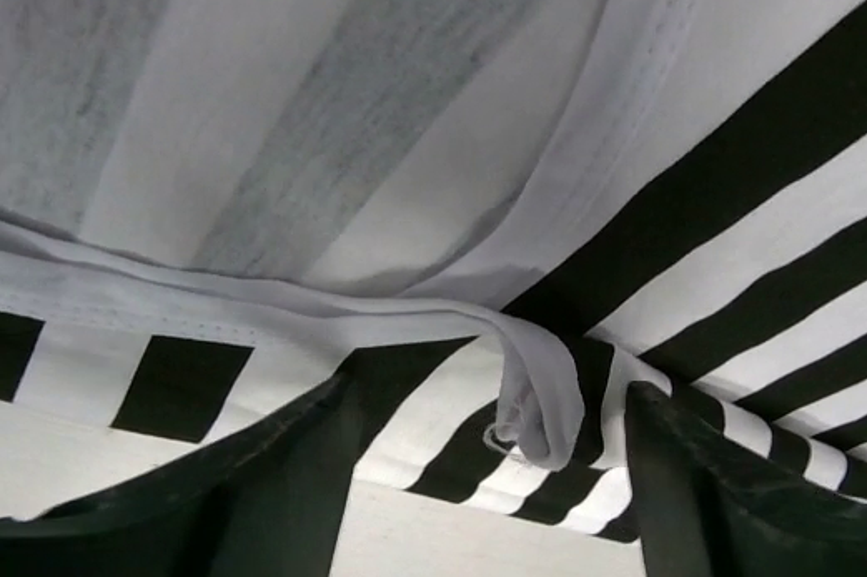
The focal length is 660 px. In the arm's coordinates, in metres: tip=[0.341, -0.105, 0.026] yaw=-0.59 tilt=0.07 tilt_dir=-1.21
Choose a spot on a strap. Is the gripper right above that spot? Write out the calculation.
Strap: at (535, 398)
Where the gripper would land: (489, 394)
Gap right in the image ~ 0.010 m
Gap up in the image ~ 0.012 m
Image right, in the arm's axes = (cos(yaw), sin(yaw)) = (cos(-0.59), sin(-0.59)) = (0.831, -0.556)
Image up, in the arm's axes = (-sin(yaw), cos(yaw)) = (0.556, 0.831)
Move = gap right * image right + gap up * image up = 0.010 * (0.831, -0.556) + 0.012 * (0.556, 0.831) = (0.015, 0.004) m
New position = tip + move = (0.341, -0.105) + (0.015, 0.004) = (0.356, -0.101) m
Length of the move = sqrt(0.015**2 + 0.004**2) = 0.016 m
Lined up (within 0.02 m)? 0.016 < 0.02, so yes
